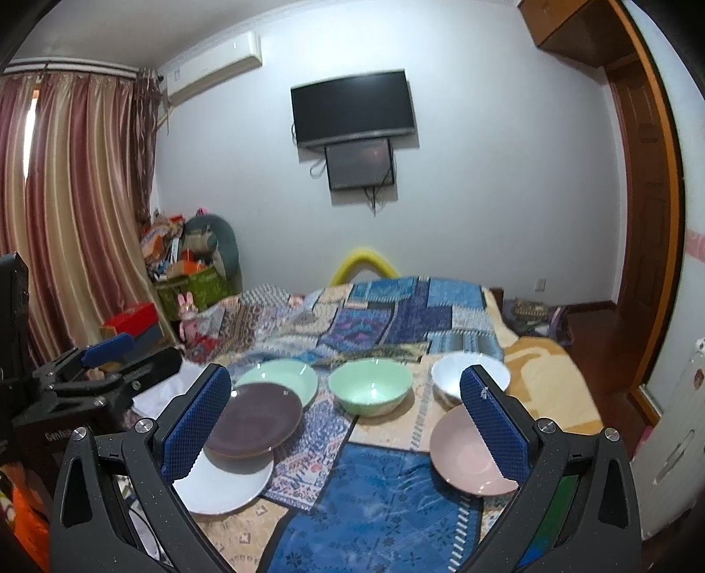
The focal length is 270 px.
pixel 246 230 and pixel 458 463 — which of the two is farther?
pixel 246 230

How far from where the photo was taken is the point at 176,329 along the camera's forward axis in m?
1.663

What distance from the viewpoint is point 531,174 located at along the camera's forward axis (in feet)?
4.366

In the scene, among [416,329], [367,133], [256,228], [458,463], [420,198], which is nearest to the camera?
[458,463]

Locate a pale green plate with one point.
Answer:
(282, 379)

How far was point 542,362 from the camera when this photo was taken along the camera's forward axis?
0.408m

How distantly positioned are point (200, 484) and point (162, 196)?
2.342 metres

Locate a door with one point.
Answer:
[639, 199]

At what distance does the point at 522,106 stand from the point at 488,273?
1.192 meters

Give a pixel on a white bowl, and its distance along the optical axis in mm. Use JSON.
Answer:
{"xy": [450, 375], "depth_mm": 469}

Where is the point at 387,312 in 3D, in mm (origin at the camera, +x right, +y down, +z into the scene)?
(145, 67, 925)

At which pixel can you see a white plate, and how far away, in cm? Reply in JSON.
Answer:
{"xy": [225, 483], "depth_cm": 30.5}

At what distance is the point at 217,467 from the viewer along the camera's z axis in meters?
0.336

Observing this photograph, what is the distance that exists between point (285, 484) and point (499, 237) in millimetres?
1744

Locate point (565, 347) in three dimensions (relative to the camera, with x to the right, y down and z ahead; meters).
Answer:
(1.362, 0.334, 1.242)

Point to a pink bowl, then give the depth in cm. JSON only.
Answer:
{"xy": [463, 454], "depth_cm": 31.1}

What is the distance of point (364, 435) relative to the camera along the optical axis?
0.376m

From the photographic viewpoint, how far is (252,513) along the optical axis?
25.4 cm

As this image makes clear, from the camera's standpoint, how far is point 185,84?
1375 mm

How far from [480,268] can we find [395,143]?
37.81 inches

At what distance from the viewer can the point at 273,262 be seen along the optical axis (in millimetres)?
1873

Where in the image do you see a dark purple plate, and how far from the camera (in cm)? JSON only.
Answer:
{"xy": [254, 419], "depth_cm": 43.4}

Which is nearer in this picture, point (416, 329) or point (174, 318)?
point (416, 329)
